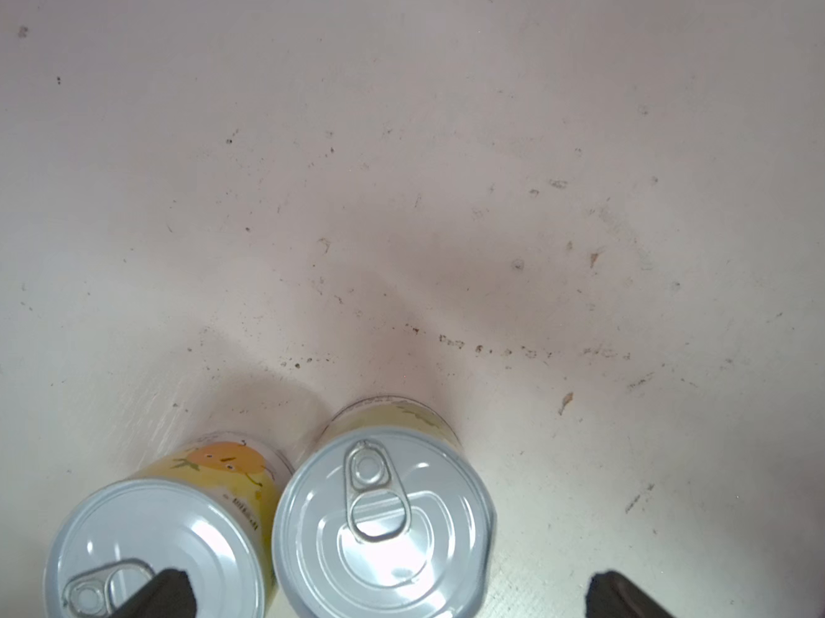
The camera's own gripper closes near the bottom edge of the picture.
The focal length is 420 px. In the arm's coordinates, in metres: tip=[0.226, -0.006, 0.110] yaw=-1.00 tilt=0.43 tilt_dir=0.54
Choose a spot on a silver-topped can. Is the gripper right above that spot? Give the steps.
Silver-topped can: pixel (383, 519)
Spot straight below the gripper: (386, 517)
Offset right in the picture ≈ -0.001 m
Offset up in the picture ≈ -0.001 m
Picture right, in the arm's axes = (cos(yaw), sin(yaw)) = (cos(-1.00), sin(-1.00)) = (0.540, -0.841)
Picture up, in the arm's axes = (-sin(yaw), cos(yaw)) = (0.841, 0.540)
Move = offset right × picture right + offset up × picture up = -0.001 × (0.540, -0.841) + (-0.001) × (0.841, 0.540) = (-0.001, 0.000) m
New position = tip + move = (0.226, -0.006) + (-0.001, 0.000) = (0.225, -0.006) m
Distance to move = √((-0.001)² + 0.000²) = 0.001 m
Lined up (within 0.02 m)? 0.001 < 0.02, so yes
